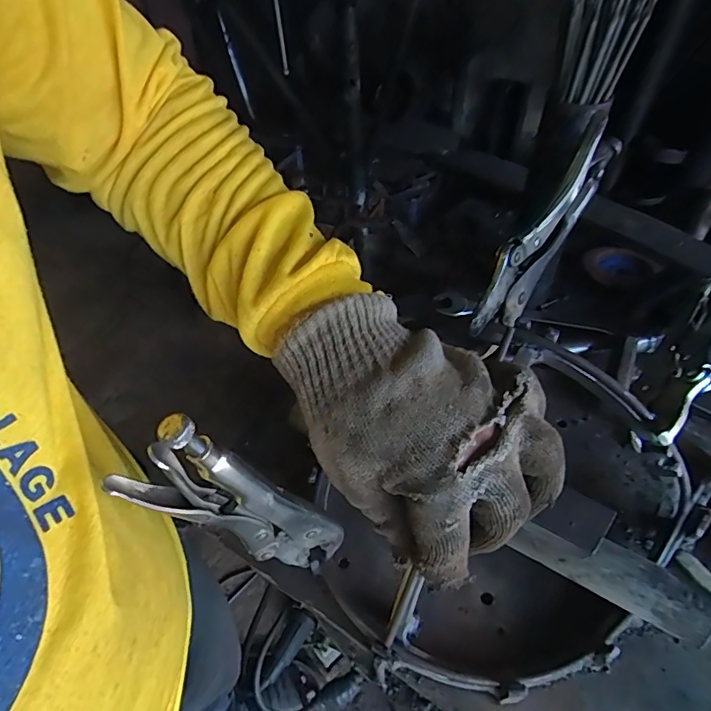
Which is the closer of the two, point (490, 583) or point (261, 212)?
point (261, 212)

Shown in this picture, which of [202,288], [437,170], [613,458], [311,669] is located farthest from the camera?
[437,170]

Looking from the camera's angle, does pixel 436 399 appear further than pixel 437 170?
No

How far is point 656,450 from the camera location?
0.295 metres

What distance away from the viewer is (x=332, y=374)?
0.228m

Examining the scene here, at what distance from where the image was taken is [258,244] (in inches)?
9.74

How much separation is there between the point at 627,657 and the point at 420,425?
8.67 inches

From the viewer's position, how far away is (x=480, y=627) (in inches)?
12.19

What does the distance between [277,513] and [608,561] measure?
199mm

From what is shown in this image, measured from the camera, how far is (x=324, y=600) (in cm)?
32.2

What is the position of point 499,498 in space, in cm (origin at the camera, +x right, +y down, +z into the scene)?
(6.5, 6.4, 22.0)

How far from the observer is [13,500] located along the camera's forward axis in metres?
0.198

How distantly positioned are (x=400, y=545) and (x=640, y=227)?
469 mm

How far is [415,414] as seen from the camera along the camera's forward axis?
0.708 ft

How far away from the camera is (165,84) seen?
0.270 metres

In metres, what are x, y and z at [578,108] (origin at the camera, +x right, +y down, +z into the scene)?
(0.177, -0.196, 0.387)

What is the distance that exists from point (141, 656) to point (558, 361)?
0.910ft

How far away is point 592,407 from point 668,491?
0.111m

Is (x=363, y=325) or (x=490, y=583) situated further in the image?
(x=490, y=583)

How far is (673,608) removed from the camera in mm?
274

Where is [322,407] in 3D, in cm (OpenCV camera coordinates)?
(-1.6, 2.5, 23.0)

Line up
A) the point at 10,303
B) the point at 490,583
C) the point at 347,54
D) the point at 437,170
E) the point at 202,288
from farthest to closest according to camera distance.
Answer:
the point at 437,170, the point at 347,54, the point at 490,583, the point at 202,288, the point at 10,303

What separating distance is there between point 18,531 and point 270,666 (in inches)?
25.15
